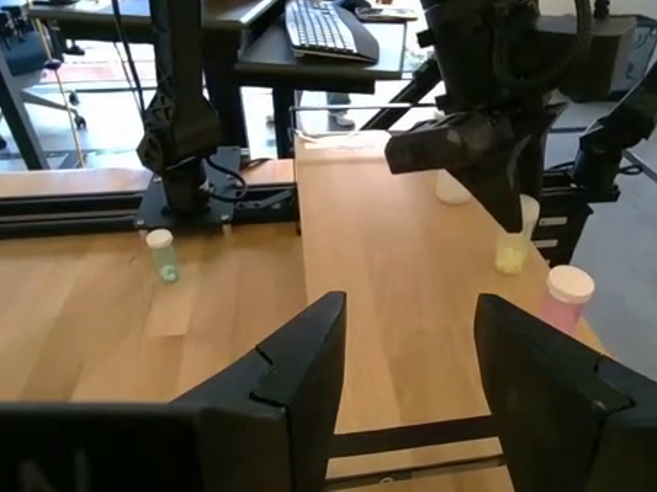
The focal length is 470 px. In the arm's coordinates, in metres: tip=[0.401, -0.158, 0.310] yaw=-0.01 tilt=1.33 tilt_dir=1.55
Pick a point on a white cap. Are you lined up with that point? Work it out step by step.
White cap: at (571, 286)
Where the gripper would land if lowered vertically: below the picture
Error right in the picture ≈ 0.116 m
Error up in the picture ≈ 0.135 m
Picture right, in the arm's axes = (cos(yaw), sin(yaw)) = (cos(-0.01), sin(-0.01)) = (1.000, -0.010)
Picture up, in the arm's axes = (-sin(yaw), cos(yaw)) = (0.010, 1.000)
Move = error right · picture right + error up · picture up = 0.116 · (1.000, -0.010) + 0.135 · (0.010, 1.000) = (0.117, 0.134) m
New position = tip + move = (0.401, -0.158) + (0.117, 0.134) = (0.518, -0.024) m
Length of the move = √(0.117² + 0.134²) = 0.178 m
Lined up (within 0.02 m)? 0.178 ≥ 0.02, so no
